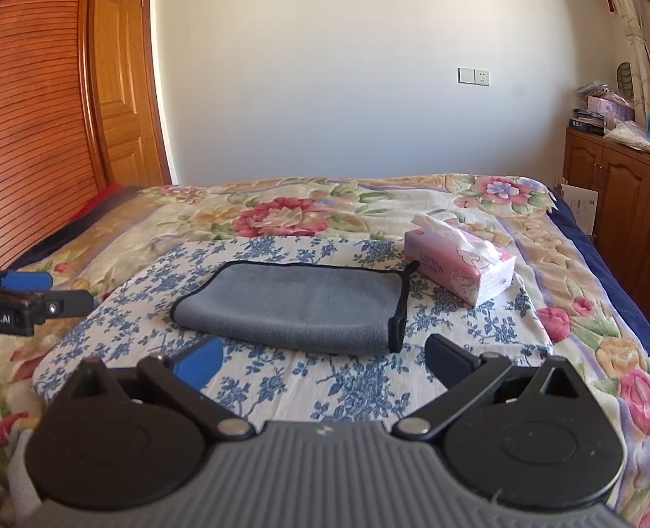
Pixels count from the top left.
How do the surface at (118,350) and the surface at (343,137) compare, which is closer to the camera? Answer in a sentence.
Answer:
Checking the surface at (118,350) against the surface at (343,137), the one with less depth is the surface at (118,350).
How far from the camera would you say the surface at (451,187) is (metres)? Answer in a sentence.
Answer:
From the viewpoint of this photo, the surface at (451,187) is 0.811 m away.
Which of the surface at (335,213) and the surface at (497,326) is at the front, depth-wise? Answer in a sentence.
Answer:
For the surface at (335,213) versus the surface at (497,326), closer to the camera is the surface at (497,326).
